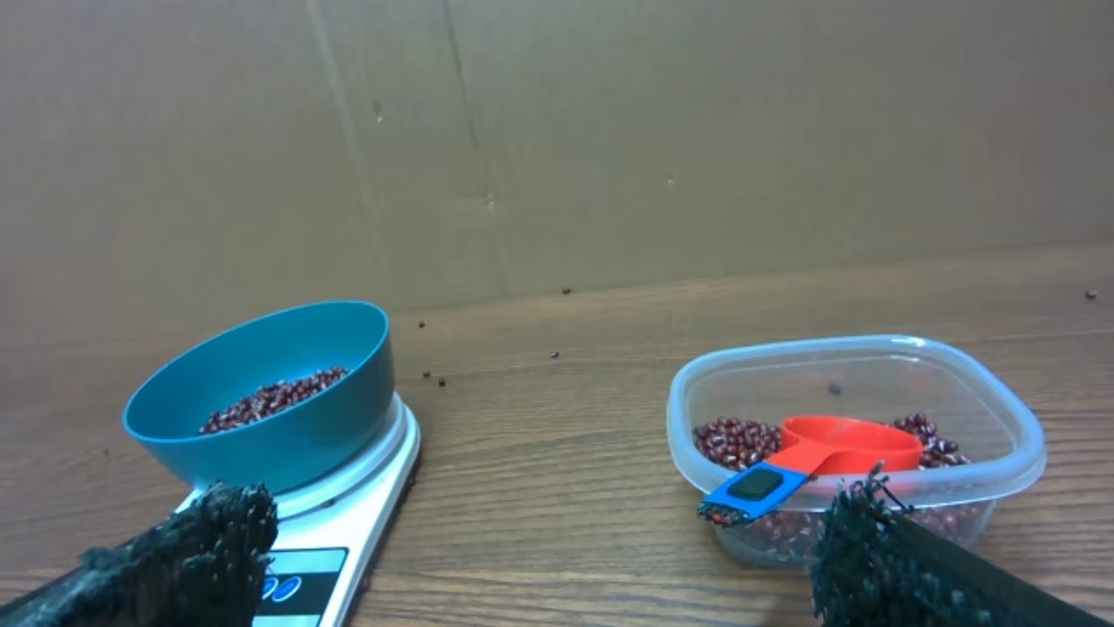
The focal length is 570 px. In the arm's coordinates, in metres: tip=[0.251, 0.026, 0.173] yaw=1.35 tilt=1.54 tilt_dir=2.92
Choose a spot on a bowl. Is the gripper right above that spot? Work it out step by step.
Bowl: at (281, 451)
Spot straight below the gripper: below the image
Gap right in the image ≈ -0.176 m
Gap up in the image ≈ 0.180 m
Image right, in the arm's axes = (cos(yaw), sin(yaw)) = (cos(1.35), sin(1.35)) = (0.219, 0.976)
Image up, in the arm's axes = (-sin(yaw), cos(yaw)) = (-0.976, 0.219)
Move = gap right × image right + gap up × image up = -0.176 × (0.219, 0.976) + 0.180 × (-0.976, 0.219) = (-0.214, -0.132) m
Goal = tip + move = (0.251, 0.026) + (-0.214, -0.132) = (0.037, -0.106) m
Length of the move = √((-0.214)² + (-0.132)²) = 0.251 m
Lined up (within 0.02 m)? 0.251 ≥ 0.02, so no
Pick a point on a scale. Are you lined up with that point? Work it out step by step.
Scale: at (338, 511)
Spot straight below the gripper: below the image
Gap right in the image ≈ -0.162 m
Gap up in the image ≈ 0.185 m
Image right, in the arm's axes = (cos(yaw), sin(yaw)) = (cos(1.35), sin(1.35)) = (0.219, 0.976)
Image up, in the arm's axes = (-sin(yaw), cos(yaw)) = (-0.976, 0.219)
Move = gap right × image right + gap up × image up = -0.162 × (0.219, 0.976) + 0.185 × (-0.976, 0.219) = (-0.216, -0.118) m
Goal = tip + move = (0.251, 0.026) + (-0.216, -0.118) = (0.035, -0.092) m
Length of the move = √((-0.216)² + (-0.118)²) = 0.246 m
Lined up (within 0.02 m)? 0.246 ≥ 0.02, so no
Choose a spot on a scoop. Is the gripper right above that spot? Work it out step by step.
Scoop: at (832, 444)
Spot straight below the gripper: below the image
Gap right in the image ≈ 0.112 m
Gap up in the image ≈ 0.138 m
Image right, in the arm's axes = (cos(yaw), sin(yaw)) = (cos(1.35), sin(1.35)) = (0.219, 0.976)
Image up, in the arm's axes = (-sin(yaw), cos(yaw)) = (-0.976, 0.219)
Move = gap right × image right + gap up × image up = 0.112 × (0.219, 0.976) + 0.138 × (-0.976, 0.219) = (-0.110, 0.140) m
Goal = tip + move = (0.251, 0.026) + (-0.110, 0.140) = (0.141, 0.166) m
Length of the move = √((-0.110)² + 0.140²) = 0.178 m
Lined up (within 0.02 m)? 0.178 ≥ 0.02, so no
